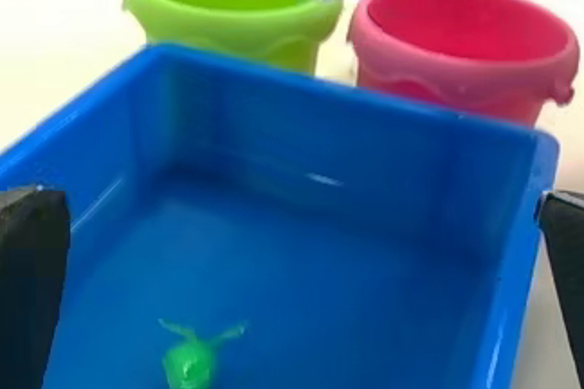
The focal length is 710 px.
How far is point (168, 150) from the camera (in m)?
0.356
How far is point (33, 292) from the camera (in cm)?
8.1
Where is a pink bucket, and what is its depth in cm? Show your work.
Position in the image: (424, 60)
Edge pixels: (351, 23), (577, 71)
Span in the image = sqrt((577 - 351)^2 + (71 - 23)^2) = 231 px
True span: about 10.7 cm
Distance = focal length * true span / span in the image = 710 * 10.7 / 231 = 32.9 cm
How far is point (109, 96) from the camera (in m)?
0.303
